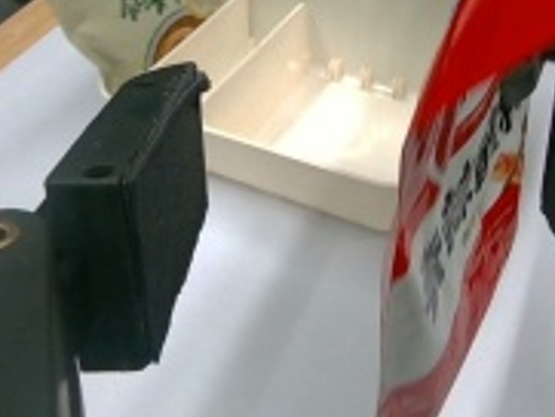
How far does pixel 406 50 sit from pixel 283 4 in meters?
0.096

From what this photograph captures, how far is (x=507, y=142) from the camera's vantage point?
236mm

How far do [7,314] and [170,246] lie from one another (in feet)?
0.098

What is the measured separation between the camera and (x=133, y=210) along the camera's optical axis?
0.079 metres

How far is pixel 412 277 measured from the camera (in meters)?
0.190

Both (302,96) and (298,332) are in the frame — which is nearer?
(298,332)

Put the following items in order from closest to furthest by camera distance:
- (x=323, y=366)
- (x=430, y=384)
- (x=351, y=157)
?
(x=430, y=384) < (x=323, y=366) < (x=351, y=157)

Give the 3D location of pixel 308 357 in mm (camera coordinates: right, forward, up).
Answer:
(17, 350, -76)

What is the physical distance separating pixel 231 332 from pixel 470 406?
0.128 m

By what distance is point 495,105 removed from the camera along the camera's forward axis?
211mm

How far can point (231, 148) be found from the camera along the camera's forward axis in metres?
0.398

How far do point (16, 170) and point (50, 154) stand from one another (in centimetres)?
2.4

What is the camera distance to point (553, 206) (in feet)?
0.348

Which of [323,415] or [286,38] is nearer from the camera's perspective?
[323,415]

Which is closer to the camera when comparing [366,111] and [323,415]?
[323,415]

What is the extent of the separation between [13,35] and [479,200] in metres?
0.515

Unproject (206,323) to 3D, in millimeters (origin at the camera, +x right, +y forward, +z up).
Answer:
(-37, 368, -61)

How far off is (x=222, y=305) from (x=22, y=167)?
0.187 m

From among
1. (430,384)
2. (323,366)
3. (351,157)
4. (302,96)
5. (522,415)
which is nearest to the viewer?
(430,384)

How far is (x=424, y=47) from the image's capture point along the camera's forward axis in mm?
439

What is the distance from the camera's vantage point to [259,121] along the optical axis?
0.460 meters

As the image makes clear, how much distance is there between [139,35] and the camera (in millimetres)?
436

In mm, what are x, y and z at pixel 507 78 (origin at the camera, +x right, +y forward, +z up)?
(79, 219, 44)
